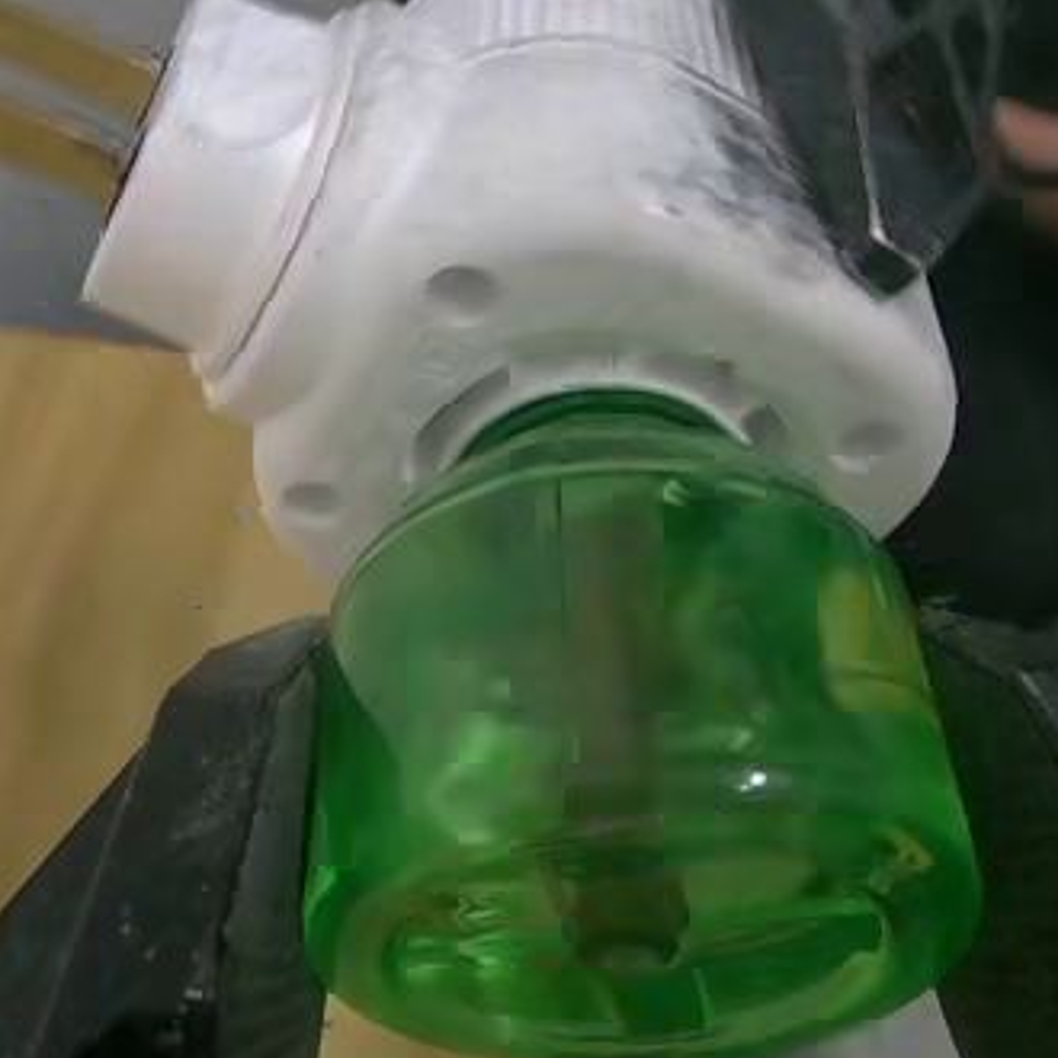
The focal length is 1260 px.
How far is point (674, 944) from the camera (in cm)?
7.8
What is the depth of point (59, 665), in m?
0.413
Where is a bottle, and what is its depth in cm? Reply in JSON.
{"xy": [639, 748], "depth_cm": 6.9}
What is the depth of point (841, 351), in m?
0.094
